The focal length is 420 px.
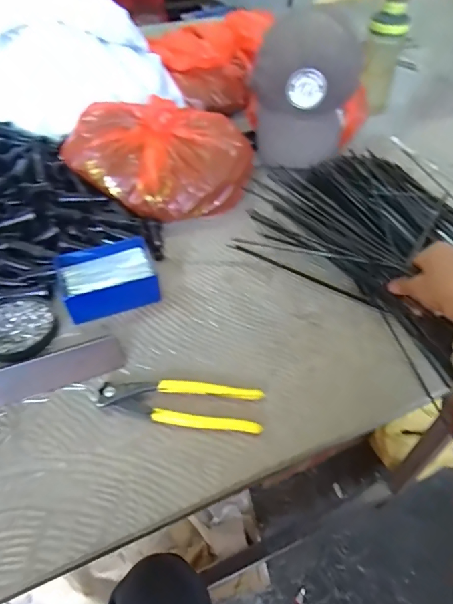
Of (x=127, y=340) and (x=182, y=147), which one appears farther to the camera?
(x=182, y=147)

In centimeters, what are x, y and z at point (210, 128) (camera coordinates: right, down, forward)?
(-2.4, -26.6, 64.7)

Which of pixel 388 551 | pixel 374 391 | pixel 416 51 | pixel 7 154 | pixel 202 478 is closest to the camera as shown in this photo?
pixel 202 478

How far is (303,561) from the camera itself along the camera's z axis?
104.1 cm

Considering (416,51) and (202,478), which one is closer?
(202,478)

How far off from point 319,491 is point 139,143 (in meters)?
1.031

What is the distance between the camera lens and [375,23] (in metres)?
0.759

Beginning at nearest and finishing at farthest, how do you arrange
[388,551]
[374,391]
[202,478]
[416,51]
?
[202,478]
[374,391]
[388,551]
[416,51]

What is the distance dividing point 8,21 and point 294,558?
1.260 metres

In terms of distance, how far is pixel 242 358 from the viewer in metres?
0.467

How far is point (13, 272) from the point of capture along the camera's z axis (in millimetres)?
516

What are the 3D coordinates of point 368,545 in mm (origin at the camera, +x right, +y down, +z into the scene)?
(345, 591, 1025)

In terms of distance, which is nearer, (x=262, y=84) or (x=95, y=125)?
(x=95, y=125)

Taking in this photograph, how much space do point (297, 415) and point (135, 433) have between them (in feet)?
0.519

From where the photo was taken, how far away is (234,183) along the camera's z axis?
633 mm

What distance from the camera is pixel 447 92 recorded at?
3.458 feet

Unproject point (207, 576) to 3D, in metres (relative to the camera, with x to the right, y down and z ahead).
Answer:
(-0.040, 0.575, 0.882)

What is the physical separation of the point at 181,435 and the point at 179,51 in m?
0.742

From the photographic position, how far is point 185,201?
0.592m

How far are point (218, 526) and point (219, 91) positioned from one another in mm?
974

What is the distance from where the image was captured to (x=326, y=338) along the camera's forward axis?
19.10 inches

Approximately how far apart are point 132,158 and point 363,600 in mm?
1067

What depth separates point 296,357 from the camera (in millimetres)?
468
